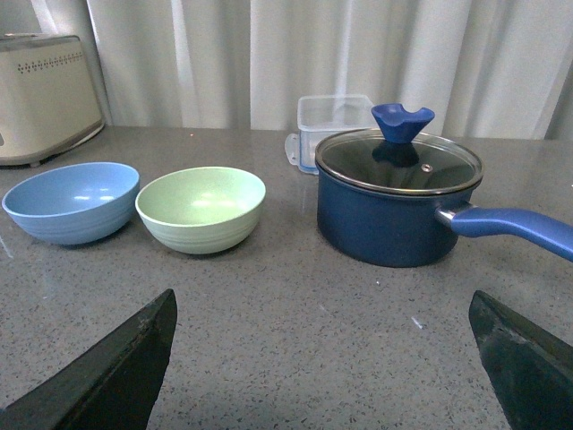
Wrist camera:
Operator: Suppose the picture is rotated 270 degrees clockwise. Is the blue bowl at (70, 202) then in the bottom or top half?
Robot: bottom
Operator: Could the gripper sweep through the whole left half of the photo and hit the green bowl at (200, 210)?
Robot: yes
